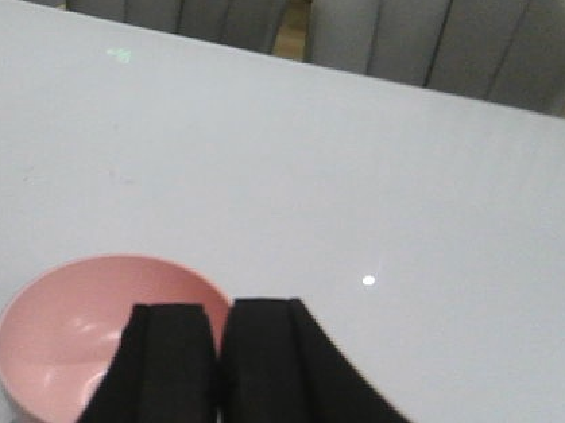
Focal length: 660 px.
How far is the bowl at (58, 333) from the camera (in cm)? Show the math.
Actual size: about 12.6 cm
Edge pixels: (2, 383), (194, 273)
Size in the image = sqrt((194 - 2)^2 + (383 - 273)^2) = 221 px
Distance = focal length * actual size / size in the image = 660 * 12.6 / 221 = 37.6 cm
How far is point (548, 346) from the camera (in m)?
0.477
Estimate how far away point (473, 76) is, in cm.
124.4
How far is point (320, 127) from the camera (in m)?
0.749
